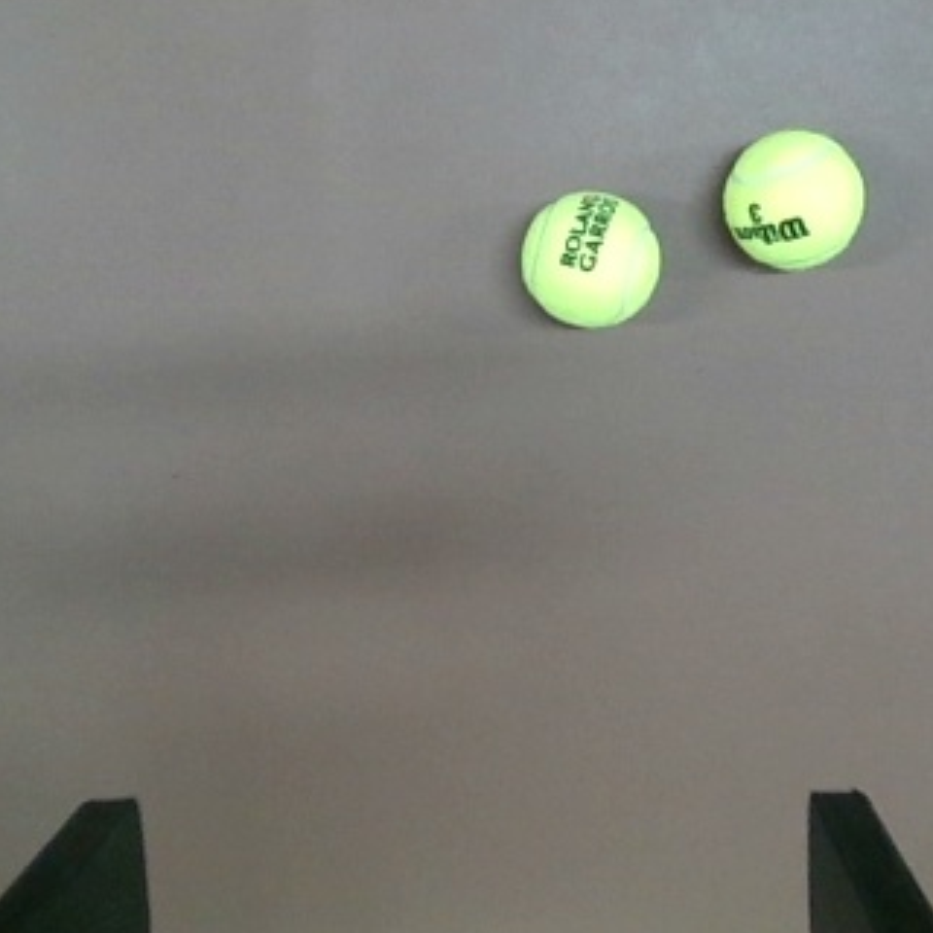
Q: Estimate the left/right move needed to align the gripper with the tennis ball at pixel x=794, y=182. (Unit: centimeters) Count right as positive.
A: +12.9
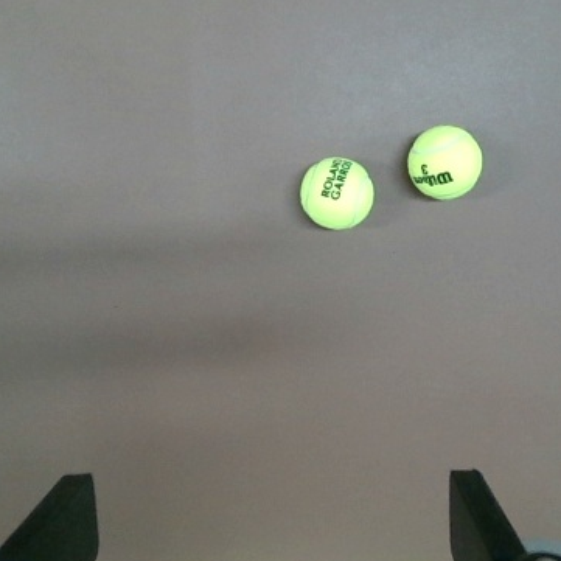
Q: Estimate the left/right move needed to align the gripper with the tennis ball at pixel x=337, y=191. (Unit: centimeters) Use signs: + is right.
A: +3.7
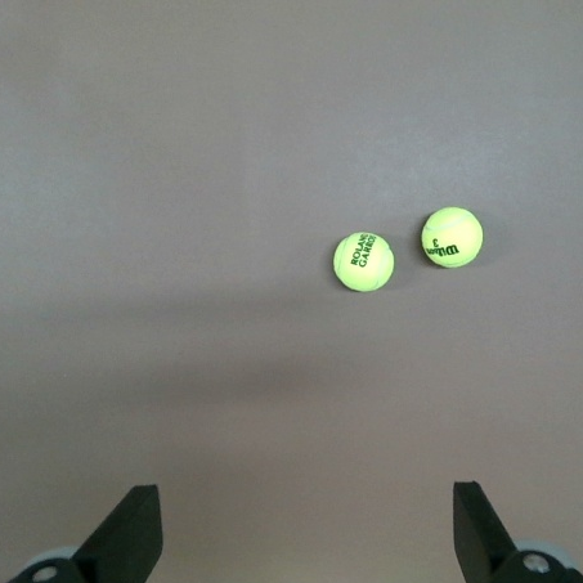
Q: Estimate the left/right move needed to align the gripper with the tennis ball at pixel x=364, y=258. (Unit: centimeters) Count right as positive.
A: +4.2
